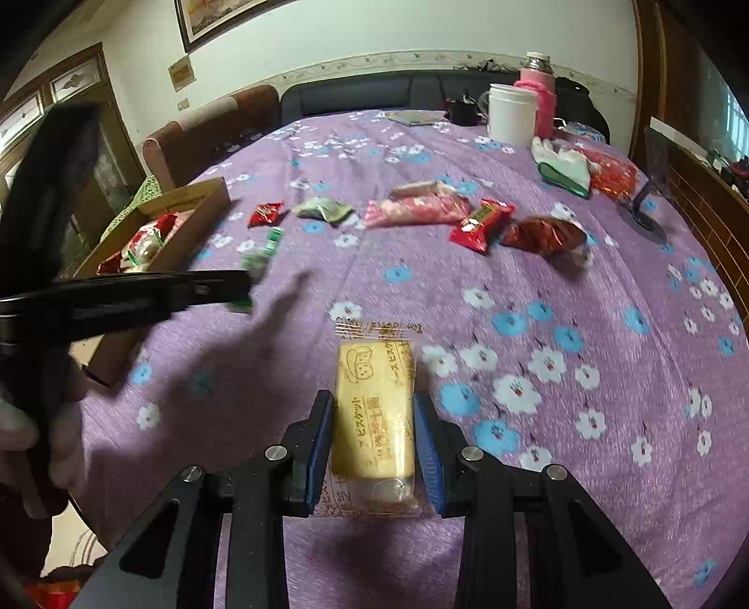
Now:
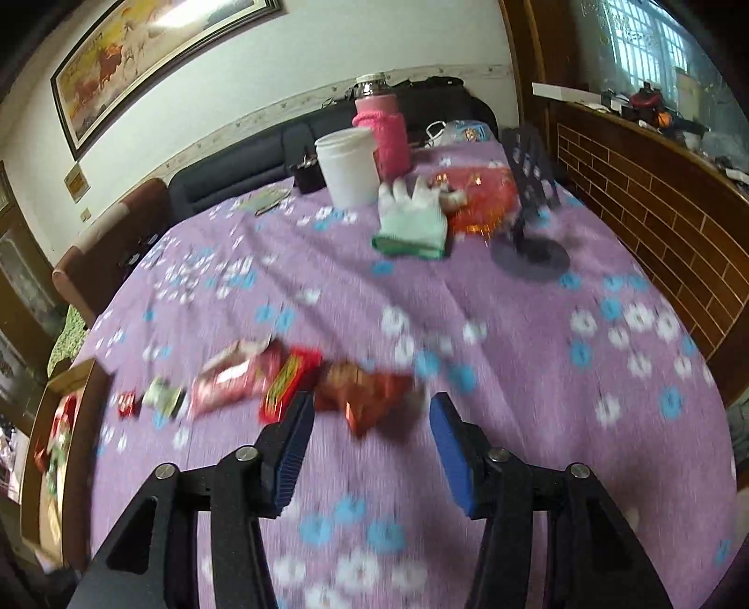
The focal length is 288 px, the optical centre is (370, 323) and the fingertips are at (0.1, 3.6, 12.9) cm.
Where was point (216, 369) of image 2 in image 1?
[408, 195]
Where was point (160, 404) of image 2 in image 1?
[324, 212]
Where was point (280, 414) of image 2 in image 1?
[482, 234]
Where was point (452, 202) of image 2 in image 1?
[593, 167]
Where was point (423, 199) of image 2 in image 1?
[572, 157]
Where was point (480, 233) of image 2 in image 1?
[610, 195]
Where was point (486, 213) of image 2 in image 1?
[615, 185]
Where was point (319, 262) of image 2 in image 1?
[491, 165]
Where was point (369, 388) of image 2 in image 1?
[564, 232]
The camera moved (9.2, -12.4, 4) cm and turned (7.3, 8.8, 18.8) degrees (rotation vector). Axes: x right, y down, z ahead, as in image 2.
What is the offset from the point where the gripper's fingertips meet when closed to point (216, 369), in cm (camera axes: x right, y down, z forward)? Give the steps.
Same point in image 1: (408, 195)
Lens distortion: too large to triangulate
Estimated depth: about 21.3 cm
Right of the camera: about -12.8 cm
Down from the camera: about 3.9 cm
Offset = (right, down, depth) - fingertips = (-12.8, 3.9, 21.3) - (0.1, 3.6, 12.9) = (-12.9, 0.3, 8.4) cm
Between the fingers? no
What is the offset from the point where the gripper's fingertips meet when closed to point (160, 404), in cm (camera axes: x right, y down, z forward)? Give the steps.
Same point in image 1: (324, 212)
Lens distortion: too large to triangulate
Estimated depth: about 21.0 cm
Right of the camera: about -19.8 cm
Down from the camera: about 7.6 cm
Offset = (right, down, depth) - fingertips = (-19.8, 7.6, 21.0) - (0.1, 3.6, 12.9) = (-19.9, 4.0, 8.1) cm
Between the fingers? no
